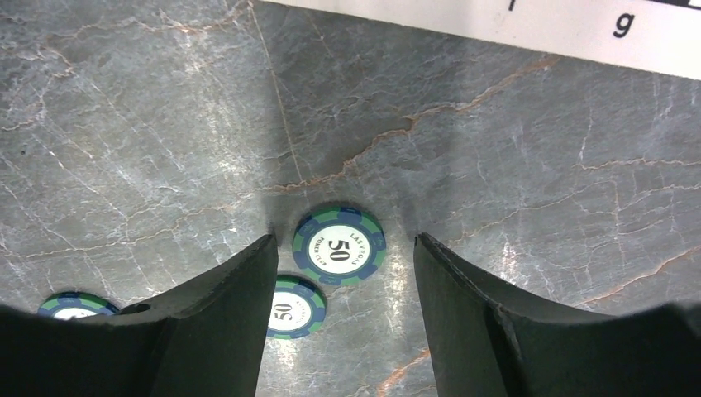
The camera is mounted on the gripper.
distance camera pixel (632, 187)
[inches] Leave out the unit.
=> 5.7
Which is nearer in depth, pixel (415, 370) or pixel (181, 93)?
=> pixel (181, 93)
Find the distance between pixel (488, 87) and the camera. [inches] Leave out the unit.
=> 4.8
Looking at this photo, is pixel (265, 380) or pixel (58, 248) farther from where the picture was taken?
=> pixel (265, 380)
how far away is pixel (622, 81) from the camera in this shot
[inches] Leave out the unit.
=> 4.8
